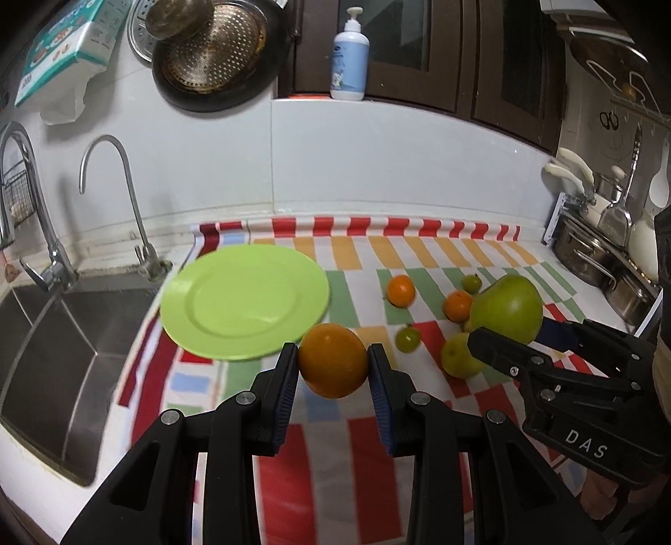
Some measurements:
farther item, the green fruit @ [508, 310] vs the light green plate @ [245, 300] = The light green plate
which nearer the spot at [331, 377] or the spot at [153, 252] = The spot at [331, 377]
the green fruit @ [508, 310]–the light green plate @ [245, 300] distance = 0.287 metres
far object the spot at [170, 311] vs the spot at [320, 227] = The spot at [320, 227]
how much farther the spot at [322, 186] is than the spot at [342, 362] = 0.330 metres
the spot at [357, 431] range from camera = 0.198 metres
